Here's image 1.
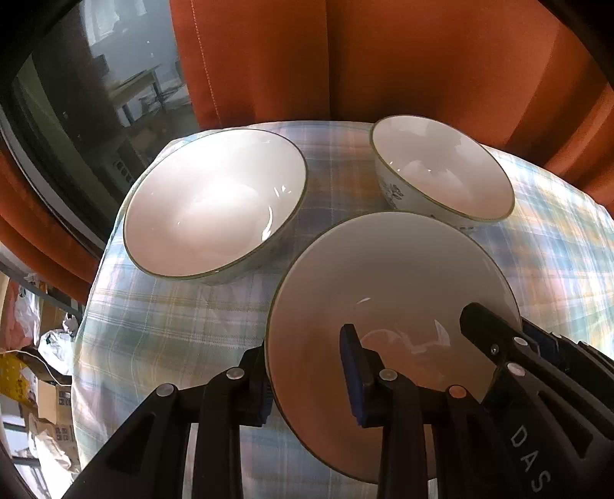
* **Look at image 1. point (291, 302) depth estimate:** 4 inches
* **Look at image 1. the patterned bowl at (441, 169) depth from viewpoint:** 7 inches
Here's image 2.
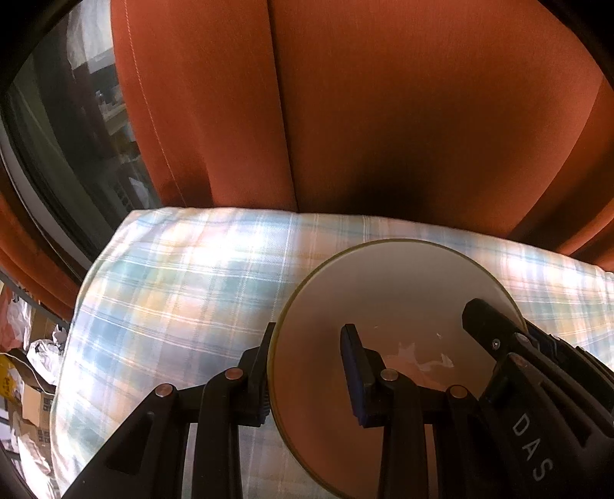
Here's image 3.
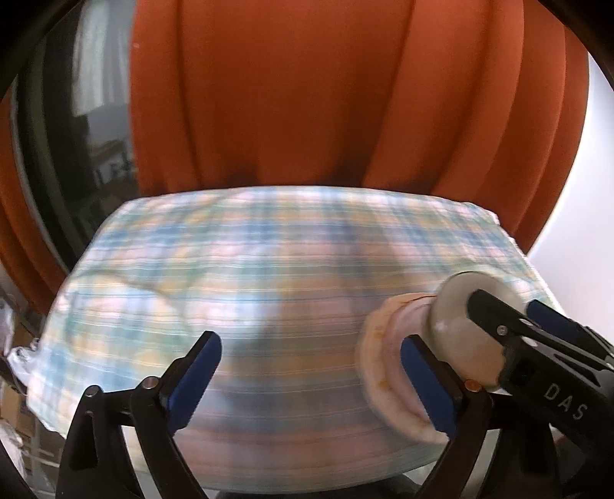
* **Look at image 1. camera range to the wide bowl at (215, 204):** 7 inches
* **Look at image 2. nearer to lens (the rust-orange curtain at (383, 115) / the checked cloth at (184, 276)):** the rust-orange curtain
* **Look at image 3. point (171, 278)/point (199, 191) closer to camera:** point (171, 278)
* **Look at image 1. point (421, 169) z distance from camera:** 7 inches
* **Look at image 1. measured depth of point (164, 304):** 6 inches
